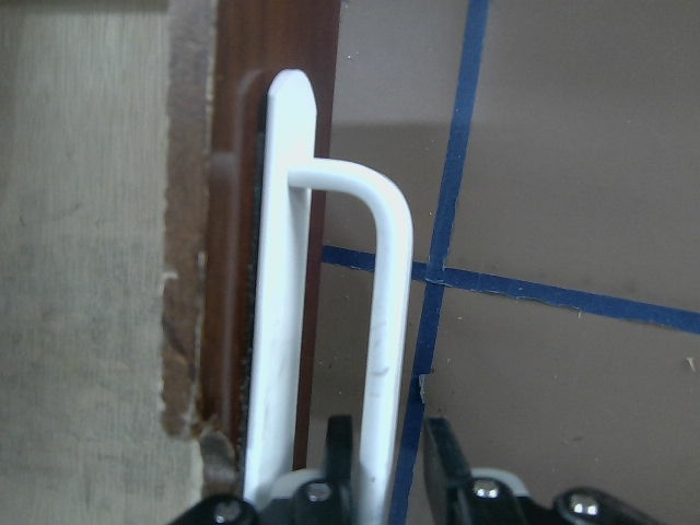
1. depth from camera for pixel (324, 108)
16.0 centimeters
2. Which is the closer of the two, pixel (261, 136) or pixel (651, 228)?
pixel (261, 136)
3. I'd like the distance from the camera to pixel (468, 306).
26.0 centimeters
4. Please report the distance between the lens and pixel (398, 427).
27.7 centimeters
5. I need the actual distance from pixel (94, 370) to pixel (468, 306), not the on-screen one.
17.2 centimeters
6. What's the depth of pixel (50, 57) in this frame?
17.9 centimeters
